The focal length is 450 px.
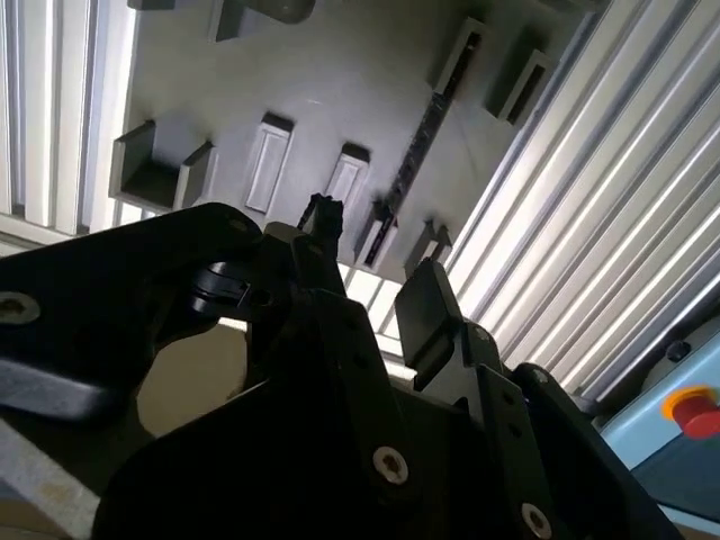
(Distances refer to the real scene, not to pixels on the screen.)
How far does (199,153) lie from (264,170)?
36mm

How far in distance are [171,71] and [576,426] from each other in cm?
24.7

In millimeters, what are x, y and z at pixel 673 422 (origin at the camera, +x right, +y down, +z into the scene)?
(232, 113, 325)

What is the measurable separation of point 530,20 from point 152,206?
0.22m

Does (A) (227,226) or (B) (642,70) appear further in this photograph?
(B) (642,70)

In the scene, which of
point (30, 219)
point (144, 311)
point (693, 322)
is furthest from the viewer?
point (693, 322)

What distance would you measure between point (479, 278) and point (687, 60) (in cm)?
16.8

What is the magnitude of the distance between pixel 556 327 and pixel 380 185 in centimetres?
17.9

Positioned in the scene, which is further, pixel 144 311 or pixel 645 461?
pixel 645 461

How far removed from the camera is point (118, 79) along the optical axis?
0.24 metres

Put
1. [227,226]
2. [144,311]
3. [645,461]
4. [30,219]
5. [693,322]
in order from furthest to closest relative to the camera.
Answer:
[645,461]
[693,322]
[30,219]
[227,226]
[144,311]

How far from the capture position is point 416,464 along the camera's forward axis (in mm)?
65

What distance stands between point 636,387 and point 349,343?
1.233 ft

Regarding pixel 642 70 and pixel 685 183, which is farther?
pixel 685 183

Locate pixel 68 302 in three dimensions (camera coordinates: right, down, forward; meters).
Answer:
(-0.045, 0.005, 0.068)

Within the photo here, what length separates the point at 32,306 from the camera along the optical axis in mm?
64

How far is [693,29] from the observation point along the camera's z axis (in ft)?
0.75

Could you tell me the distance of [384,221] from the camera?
0.26 m

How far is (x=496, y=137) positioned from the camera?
25.2 centimetres

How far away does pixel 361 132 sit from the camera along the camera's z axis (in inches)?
9.88

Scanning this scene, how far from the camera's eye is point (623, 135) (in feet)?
0.85

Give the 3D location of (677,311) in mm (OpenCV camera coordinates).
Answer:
(235, 31, 324)

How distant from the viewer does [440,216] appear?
0.913ft
